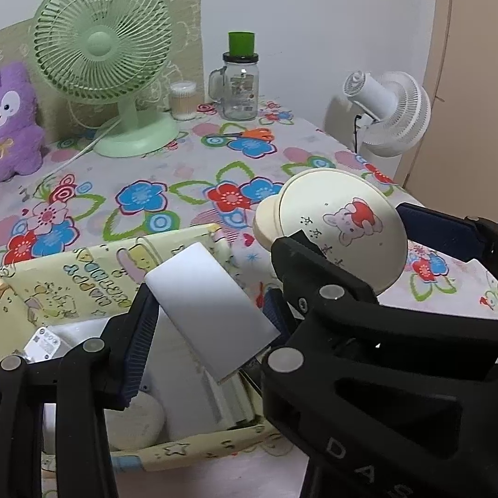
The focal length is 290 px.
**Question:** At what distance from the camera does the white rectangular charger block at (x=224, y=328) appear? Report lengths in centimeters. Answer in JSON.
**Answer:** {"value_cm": 8.7}

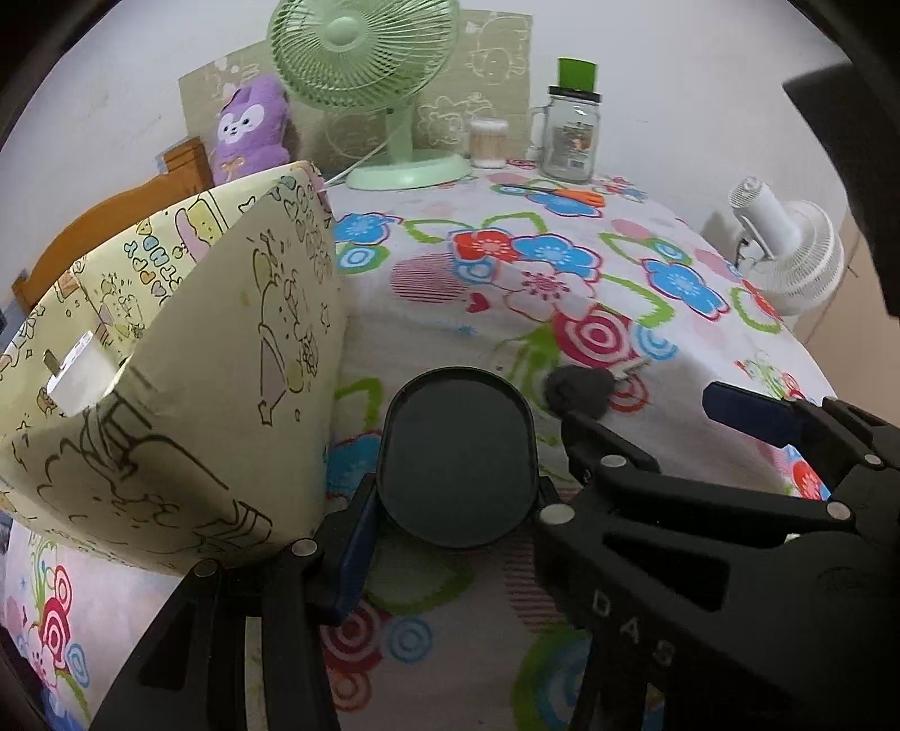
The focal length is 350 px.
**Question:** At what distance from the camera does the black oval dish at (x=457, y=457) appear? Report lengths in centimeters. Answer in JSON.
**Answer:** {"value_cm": 11.9}

